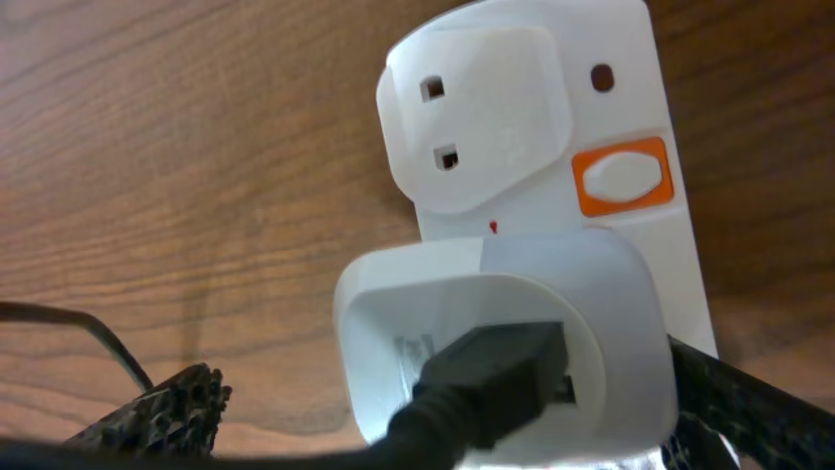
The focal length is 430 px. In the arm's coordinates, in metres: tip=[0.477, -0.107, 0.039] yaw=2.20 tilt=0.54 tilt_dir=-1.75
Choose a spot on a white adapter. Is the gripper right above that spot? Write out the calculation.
White adapter: pixel (390, 307)
Going straight down, the gripper lands at: (412, 388)
Offset right in the picture ~ -0.002 m
Offset up in the picture ~ 0.020 m
Picture right, in the arm's axes = (cos(yaw), sin(yaw)) = (cos(2.20), sin(2.20)) = (-0.589, 0.808)
Picture up, in the arm's axes = (-sin(yaw), cos(yaw)) = (-0.808, -0.589)
Move = offset right * picture right + offset up * picture up = -0.002 * (-0.589, 0.808) + 0.020 * (-0.808, -0.589) = (-0.015, -0.013) m
New position = tip + move = (0.477, -0.107) + (-0.015, -0.013) = (0.462, -0.120) m
Length of the move = sqrt((-0.015)**2 + (-0.013)**2) = 0.01985 m
Lined up (within 0.02 m)? 0.01985 < 0.02, so yes
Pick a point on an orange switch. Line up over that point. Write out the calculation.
Orange switch: pixel (624, 176)
Going straight down, the gripper lands at: (412, 388)
Offset right in the picture ~ 0.043 m
Offset up in the picture ~ 0.049 m
Picture right, in the arm's axes = (cos(yaw), sin(yaw)) = (cos(2.20), sin(2.20)) = (-0.589, 0.808)
Picture up, in the arm's axes = (-sin(yaw), cos(yaw)) = (-0.808, -0.589)
Move = offset right * picture right + offset up * picture up = 0.043 * (-0.589, 0.808) + 0.049 * (-0.808, -0.589) = (-0.065, 0.006) m
New position = tip + move = (0.477, -0.107) + (-0.065, 0.006) = (0.412, -0.101) m
Length of the move = sqrt((-0.065)**2 + 0.006**2) = 0.065 m
Already lined up (within 0.02 m)? 0.065 >= 0.02, so no
